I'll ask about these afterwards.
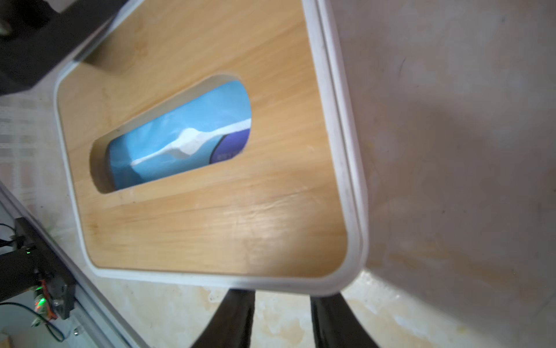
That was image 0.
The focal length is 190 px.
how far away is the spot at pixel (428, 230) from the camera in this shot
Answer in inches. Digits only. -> 3.9
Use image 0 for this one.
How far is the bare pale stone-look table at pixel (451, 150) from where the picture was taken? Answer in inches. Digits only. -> 3.7
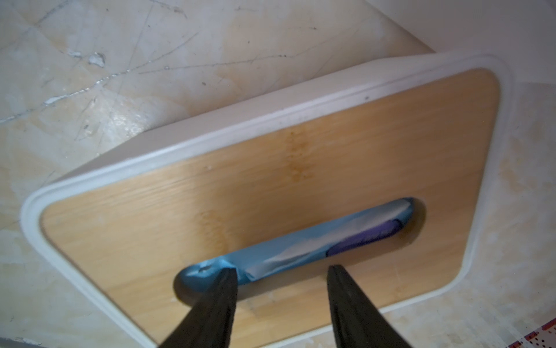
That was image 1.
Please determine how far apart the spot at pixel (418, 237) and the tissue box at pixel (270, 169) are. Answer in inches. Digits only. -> 3.1
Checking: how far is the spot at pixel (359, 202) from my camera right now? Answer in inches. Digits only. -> 3.2
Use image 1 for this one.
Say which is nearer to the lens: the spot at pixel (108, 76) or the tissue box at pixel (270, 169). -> tissue box at pixel (270, 169)
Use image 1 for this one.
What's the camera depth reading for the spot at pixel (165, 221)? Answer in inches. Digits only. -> 2.9
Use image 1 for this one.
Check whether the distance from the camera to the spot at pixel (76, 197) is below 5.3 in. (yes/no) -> Yes
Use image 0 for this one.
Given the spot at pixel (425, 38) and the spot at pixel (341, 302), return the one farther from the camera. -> spot at pixel (425, 38)
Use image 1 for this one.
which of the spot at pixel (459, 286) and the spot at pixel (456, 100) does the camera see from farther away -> spot at pixel (459, 286)
